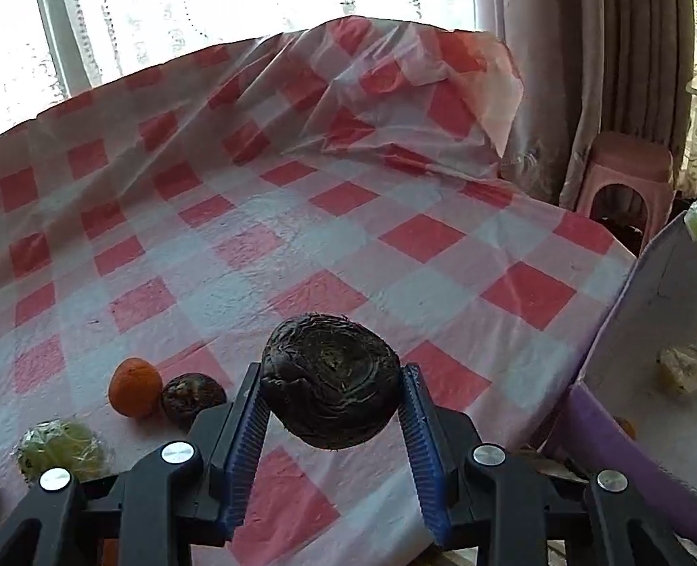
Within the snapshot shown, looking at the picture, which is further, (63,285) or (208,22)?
(208,22)

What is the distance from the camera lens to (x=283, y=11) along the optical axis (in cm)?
67.0

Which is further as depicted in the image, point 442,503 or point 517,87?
point 517,87

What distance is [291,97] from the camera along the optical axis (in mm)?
525

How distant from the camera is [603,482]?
66 millimetres

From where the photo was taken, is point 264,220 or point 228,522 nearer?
point 228,522

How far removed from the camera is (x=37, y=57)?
49.6 centimetres

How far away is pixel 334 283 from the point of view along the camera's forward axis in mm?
323

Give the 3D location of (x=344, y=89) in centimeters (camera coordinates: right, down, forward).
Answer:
(-0.3, -23.3, 46.6)

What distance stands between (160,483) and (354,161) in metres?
0.476

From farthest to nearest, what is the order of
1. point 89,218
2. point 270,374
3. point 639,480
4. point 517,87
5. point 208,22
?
1. point 208,22
2. point 89,218
3. point 517,87
4. point 639,480
5. point 270,374

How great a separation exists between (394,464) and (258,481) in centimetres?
7.2

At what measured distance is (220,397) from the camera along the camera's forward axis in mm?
234

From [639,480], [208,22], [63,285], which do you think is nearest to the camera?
[639,480]

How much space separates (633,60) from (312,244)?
4.827 ft

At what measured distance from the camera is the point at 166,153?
0.517 m

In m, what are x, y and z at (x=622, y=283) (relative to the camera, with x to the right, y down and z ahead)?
(0.214, 0.002, 0.276)

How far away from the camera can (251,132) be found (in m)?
0.545

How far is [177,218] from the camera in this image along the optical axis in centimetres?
44.9

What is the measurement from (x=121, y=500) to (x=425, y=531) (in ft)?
0.505

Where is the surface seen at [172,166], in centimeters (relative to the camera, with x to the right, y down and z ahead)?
(-24.3, -16.0, 52.5)

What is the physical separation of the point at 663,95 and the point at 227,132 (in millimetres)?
1449

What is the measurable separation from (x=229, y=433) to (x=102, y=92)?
605mm
